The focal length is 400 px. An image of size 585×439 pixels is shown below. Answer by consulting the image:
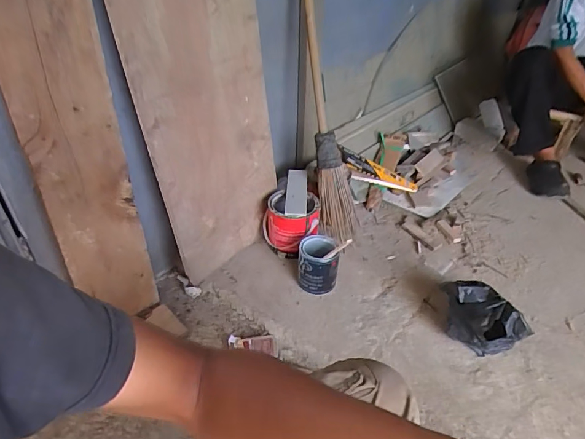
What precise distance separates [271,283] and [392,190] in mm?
605

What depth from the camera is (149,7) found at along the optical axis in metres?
0.782

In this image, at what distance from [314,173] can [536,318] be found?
734mm

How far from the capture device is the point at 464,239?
50.05 inches

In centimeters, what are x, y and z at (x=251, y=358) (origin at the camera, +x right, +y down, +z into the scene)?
(-3.4, 11.4, 32.6)

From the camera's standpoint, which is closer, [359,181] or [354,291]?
[354,291]

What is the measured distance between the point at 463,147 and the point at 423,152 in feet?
1.041

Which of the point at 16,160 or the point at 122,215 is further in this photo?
the point at 122,215

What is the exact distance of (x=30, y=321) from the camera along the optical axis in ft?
0.745

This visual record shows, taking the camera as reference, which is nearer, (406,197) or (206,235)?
(206,235)

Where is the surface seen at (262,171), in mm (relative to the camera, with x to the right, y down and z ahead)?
(-90, -142, 1181)

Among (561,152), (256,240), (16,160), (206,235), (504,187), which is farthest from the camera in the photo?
(561,152)

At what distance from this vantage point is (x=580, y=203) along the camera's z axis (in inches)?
56.02

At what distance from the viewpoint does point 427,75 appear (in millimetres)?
1846

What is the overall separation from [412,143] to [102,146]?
4.020 ft

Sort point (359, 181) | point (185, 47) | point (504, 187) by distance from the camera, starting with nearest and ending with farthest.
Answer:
point (185, 47) → point (359, 181) → point (504, 187)

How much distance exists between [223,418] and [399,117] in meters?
1.510

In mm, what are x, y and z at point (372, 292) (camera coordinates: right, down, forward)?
(219, 200, 1093)

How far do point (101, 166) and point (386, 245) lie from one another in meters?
0.835

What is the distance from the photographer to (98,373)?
26.4cm

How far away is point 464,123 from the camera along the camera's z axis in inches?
74.56

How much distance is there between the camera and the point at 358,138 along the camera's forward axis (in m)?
1.524

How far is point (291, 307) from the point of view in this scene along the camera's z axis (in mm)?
1042
